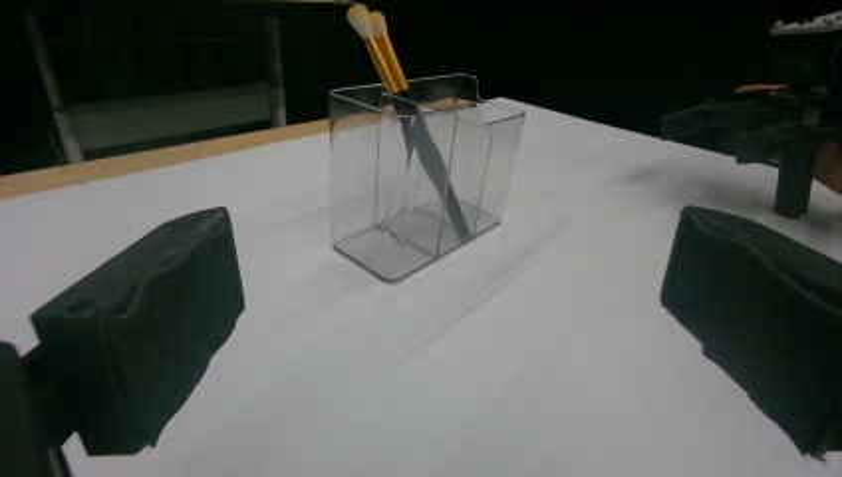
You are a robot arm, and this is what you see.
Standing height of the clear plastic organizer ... 9.9 centimeters
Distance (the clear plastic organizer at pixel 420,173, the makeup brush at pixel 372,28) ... 8.8 centimeters
